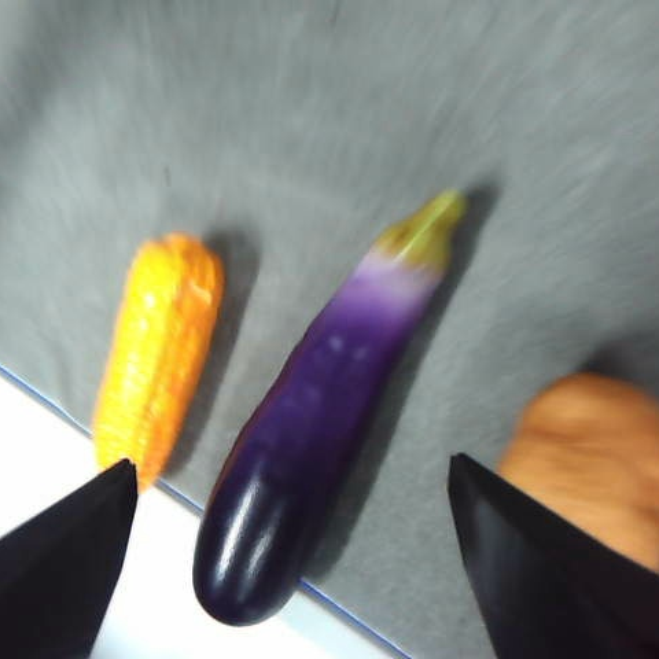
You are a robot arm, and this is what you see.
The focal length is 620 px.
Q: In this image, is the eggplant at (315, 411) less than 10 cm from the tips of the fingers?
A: No
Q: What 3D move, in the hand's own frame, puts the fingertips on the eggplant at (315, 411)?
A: Right 0.8 cm, down 5.0 cm, forward 11.6 cm
